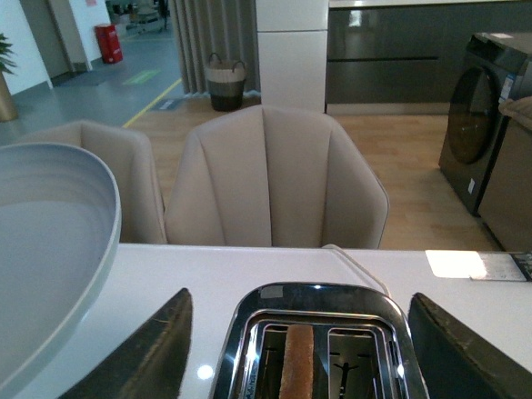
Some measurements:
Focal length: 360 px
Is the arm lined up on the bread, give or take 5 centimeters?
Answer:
no
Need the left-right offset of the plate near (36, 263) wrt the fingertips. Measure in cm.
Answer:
left 14.6 centimeters
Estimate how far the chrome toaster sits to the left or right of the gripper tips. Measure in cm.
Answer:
right 3.2 centimeters
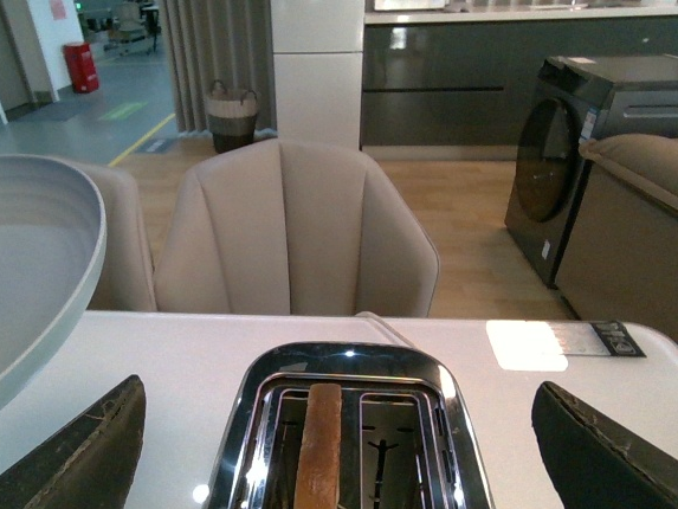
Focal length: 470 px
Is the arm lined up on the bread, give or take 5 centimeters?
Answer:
no
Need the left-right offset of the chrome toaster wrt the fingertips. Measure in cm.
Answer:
right 7.6 centimeters
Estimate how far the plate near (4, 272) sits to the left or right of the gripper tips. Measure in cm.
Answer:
left 16.5 centimeters
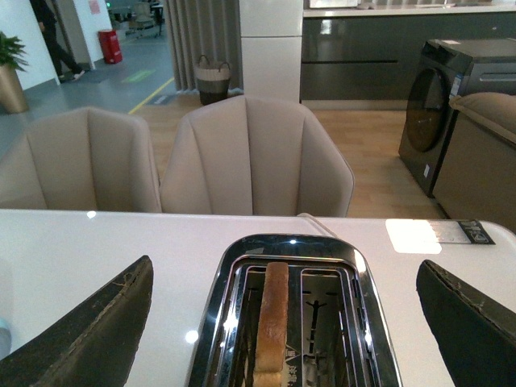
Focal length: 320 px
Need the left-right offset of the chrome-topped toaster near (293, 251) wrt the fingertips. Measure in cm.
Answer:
right 2.7 centimeters
